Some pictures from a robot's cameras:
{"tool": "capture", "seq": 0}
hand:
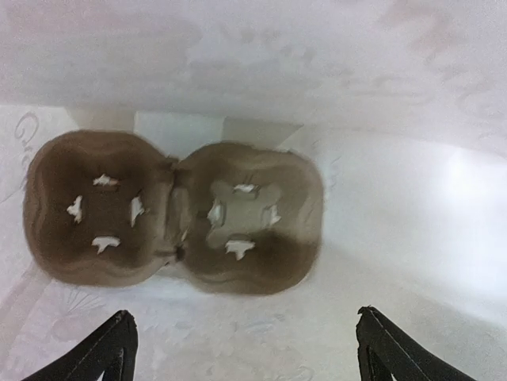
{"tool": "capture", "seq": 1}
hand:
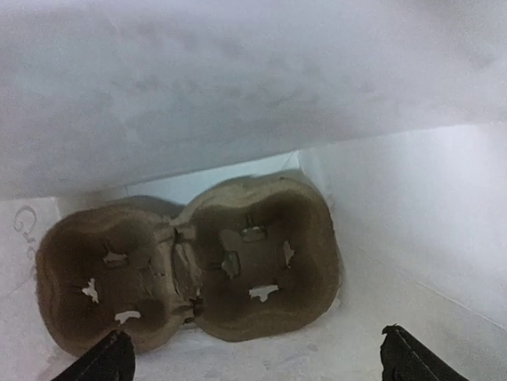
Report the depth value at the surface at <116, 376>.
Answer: Estimated at 78 mm.
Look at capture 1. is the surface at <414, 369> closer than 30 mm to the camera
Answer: no
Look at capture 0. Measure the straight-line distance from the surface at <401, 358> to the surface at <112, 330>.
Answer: About 92 mm.
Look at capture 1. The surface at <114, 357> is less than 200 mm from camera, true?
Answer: yes
